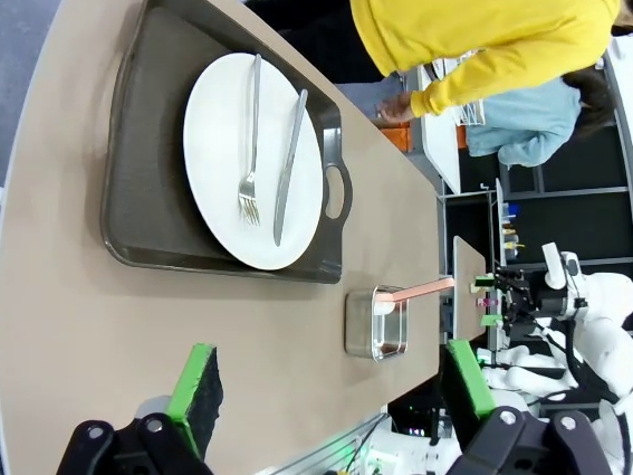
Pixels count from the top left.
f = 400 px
**Question:** How much distance separates the camera from pixel [444, 469] in cm?
**Answer:** Approx. 93cm.

**Question:** How far is pixel [459, 322] from me, looking through this camera in cm?
**Answer:** Approx. 205cm.

**Question:** Pixel [611, 181] is it farther from camera than pixel [572, 309]?
**Answer:** Yes.

**Question:** Estimate depth: pixel [557, 271]. Measure in cm.
**Answer:** Approx. 59cm.

**Question:** Camera-to-pixel [625, 79] range in cm?
**Answer:** Approx. 321cm.

